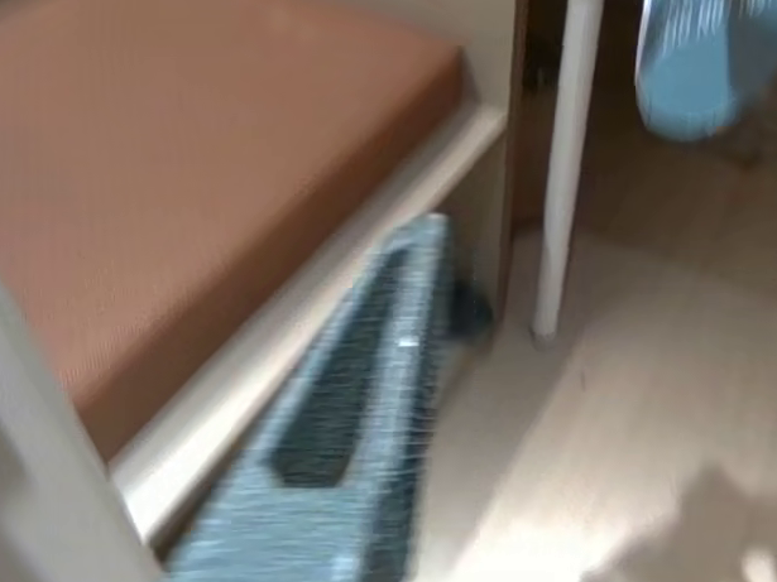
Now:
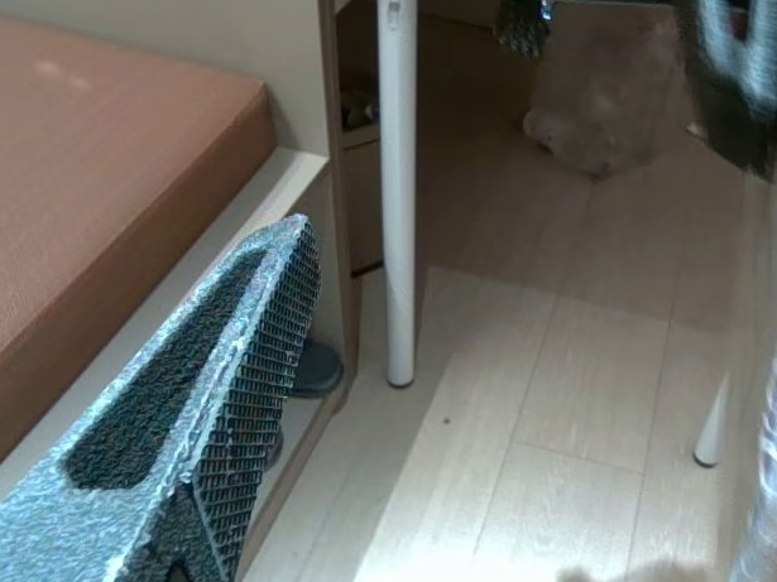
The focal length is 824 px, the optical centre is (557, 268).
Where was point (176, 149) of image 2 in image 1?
[380, 98]
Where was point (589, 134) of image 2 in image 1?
[745, 120]
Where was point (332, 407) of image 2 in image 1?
[478, 352]
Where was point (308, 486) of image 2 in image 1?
[451, 423]
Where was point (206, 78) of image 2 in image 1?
[408, 36]
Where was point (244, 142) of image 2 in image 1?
[434, 96]
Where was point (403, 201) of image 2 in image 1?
[569, 166]
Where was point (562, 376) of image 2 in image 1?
[697, 353]
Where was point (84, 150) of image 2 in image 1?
[303, 92]
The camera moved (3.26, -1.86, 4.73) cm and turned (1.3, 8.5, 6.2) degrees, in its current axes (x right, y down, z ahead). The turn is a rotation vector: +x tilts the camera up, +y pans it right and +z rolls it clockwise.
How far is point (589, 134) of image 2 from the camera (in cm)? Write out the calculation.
Match in image 1: (745, 120)
Lens distortion: small
With the camera's turn undone = (745, 120) rotated by (-1.3, -8.5, -6.2) degrees = (604, 130)
Parallax in x = 604 - 589 = 15 px
Pixels from centre = 604 - 557 = 47 px
Depth = (focal length * move right - pixels from centre * move ahead) / parallax = (824 * 3.26 - 47 * 4.73) / 15 = (2686.24 - 222.31) / 15 = 2463.93 / 15 = 164.3 cm
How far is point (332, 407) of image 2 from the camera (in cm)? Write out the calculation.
Match in image 1: (478, 352)
Lens distortion: small
With the camera's turn undone = (478, 352) rotated by (-1.3, -8.5, -6.2) degrees = (363, 388)
Parallax in x = 363 - 332 = 31 px
Pixels from centre = 363 - 557 = -194 px
Depth = (focal length * move right - pixels from centre * move ahead) / parallax = (824 * 3.26 - (-194) * 4.73) / 31 = (2686.24 - (-917.62)) / 31 = 3603.86 / 31 = 116.3 cm
